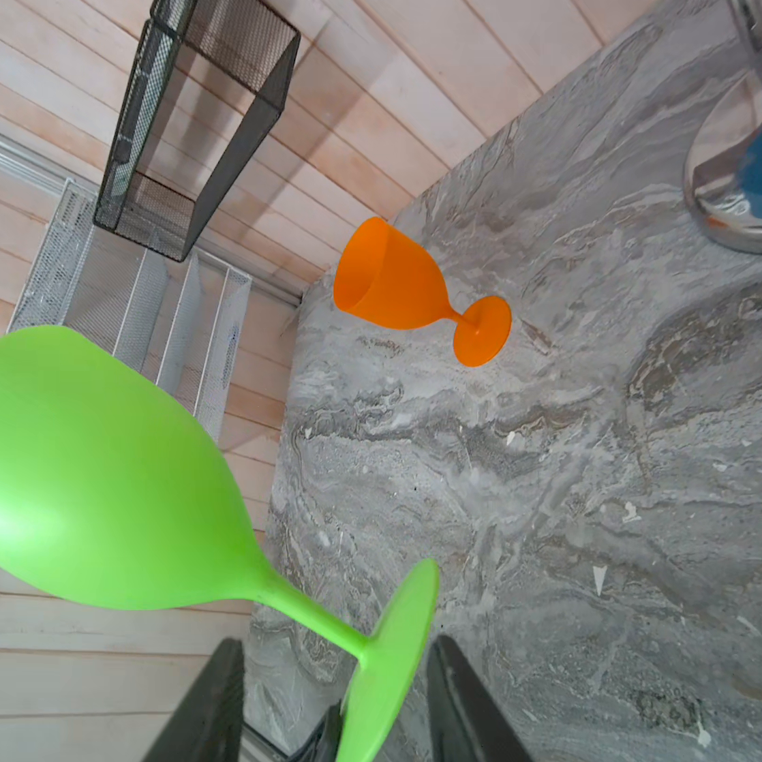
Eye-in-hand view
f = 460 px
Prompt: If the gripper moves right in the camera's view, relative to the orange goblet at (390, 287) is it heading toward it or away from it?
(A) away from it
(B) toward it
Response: (B)

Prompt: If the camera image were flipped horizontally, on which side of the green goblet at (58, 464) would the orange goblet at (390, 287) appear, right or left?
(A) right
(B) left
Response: (B)

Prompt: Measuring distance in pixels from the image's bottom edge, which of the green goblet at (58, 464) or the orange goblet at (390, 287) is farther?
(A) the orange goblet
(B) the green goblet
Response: (A)

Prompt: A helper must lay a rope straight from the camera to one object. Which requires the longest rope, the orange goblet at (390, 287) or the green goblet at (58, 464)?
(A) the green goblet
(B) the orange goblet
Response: (B)

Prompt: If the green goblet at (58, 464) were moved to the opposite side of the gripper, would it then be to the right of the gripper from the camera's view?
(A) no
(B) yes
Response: (B)

